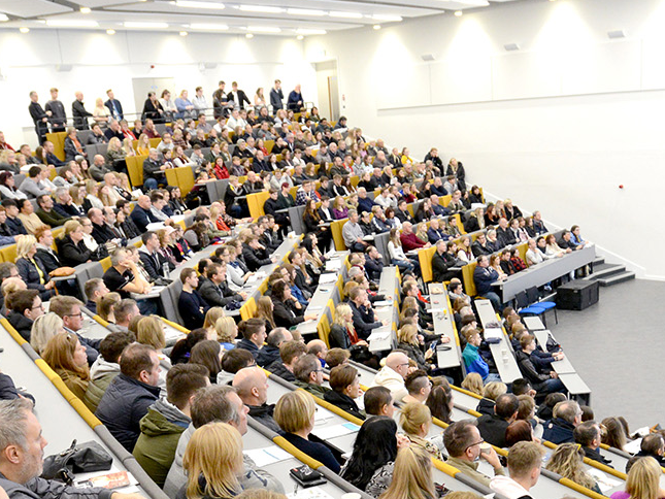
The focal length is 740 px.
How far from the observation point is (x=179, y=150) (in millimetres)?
13431

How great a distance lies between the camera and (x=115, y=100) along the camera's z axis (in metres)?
15.9

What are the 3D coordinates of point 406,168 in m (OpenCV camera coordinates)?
(1.56, -1.80, 17.06)

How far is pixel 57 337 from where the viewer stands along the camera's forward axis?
4.00 m

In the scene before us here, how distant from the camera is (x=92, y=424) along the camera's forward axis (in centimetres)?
318

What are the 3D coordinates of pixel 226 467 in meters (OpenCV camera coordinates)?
(-0.39, 0.78, 2.61)

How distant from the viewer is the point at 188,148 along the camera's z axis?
1406cm

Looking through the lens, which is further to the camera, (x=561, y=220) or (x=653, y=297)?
(x=561, y=220)

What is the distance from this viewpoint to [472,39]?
18658 mm

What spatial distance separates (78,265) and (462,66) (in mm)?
13554

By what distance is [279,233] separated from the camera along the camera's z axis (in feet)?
41.1

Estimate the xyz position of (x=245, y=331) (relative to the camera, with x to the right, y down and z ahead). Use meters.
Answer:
(-0.74, 0.68, 6.11)

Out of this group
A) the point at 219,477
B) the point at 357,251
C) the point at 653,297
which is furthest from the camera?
the point at 653,297

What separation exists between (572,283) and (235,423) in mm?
11897

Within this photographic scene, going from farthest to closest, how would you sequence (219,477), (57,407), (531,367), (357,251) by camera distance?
(357,251)
(531,367)
(57,407)
(219,477)

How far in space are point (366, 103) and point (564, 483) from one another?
17.9 metres

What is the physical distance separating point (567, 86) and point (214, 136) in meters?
7.81

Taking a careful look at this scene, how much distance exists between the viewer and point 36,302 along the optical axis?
5.22m

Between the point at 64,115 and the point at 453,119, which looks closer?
the point at 64,115

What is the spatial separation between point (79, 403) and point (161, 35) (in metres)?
18.1

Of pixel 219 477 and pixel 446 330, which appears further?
pixel 446 330

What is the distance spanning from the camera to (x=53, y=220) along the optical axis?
28.3 ft

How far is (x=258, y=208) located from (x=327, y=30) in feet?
35.3
